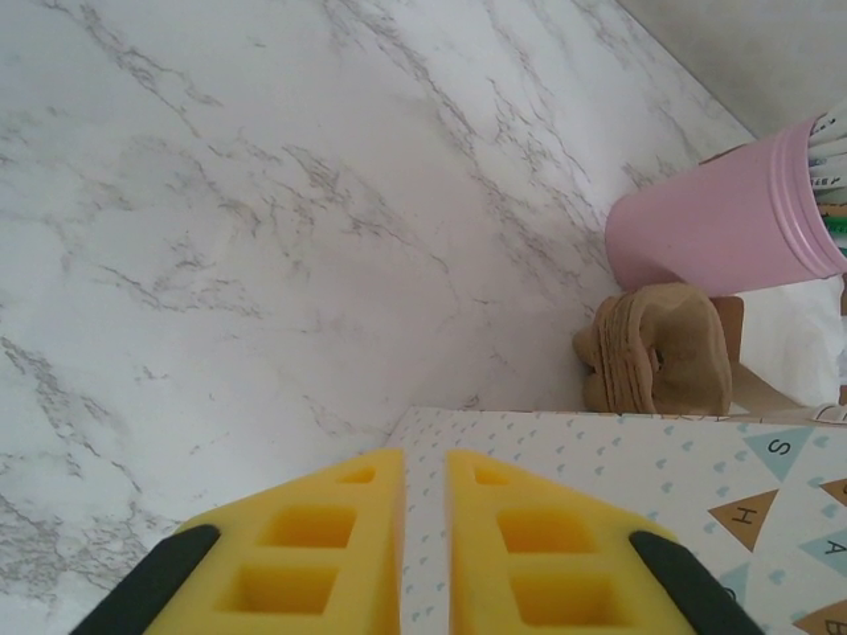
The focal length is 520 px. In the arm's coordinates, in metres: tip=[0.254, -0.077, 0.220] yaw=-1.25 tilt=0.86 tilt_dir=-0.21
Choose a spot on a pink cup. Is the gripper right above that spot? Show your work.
Pink cup: pixel (733, 225)
Spot straight below the gripper: (226, 438)
Offset right in the picture ≈ 0.298 m
Offset up in the picture ≈ 0.144 m
Picture right, in the arm's axes = (cos(yaw), sin(yaw)) = (cos(-1.25), sin(-1.25)) = (0.315, -0.949)
Picture up, in the arm's axes = (-sin(yaw), cos(yaw)) = (0.949, 0.315)
Move = offset right · picture right + offset up · picture up = 0.298 · (0.315, -0.949) + 0.144 · (0.949, 0.315) = (0.231, -0.237) m
Goal = tip + move = (0.254, -0.077) + (0.231, -0.237) = (0.485, -0.314) m
Length of the move = √(0.231² + (-0.237)²) = 0.331 m
Lined up (within 0.02 m)? 0.331 ≥ 0.02, so no
